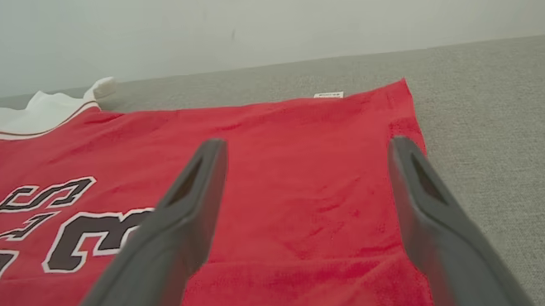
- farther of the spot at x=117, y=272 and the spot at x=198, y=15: the spot at x=198, y=15
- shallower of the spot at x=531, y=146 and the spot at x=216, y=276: the spot at x=216, y=276
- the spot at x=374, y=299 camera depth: 17 cm
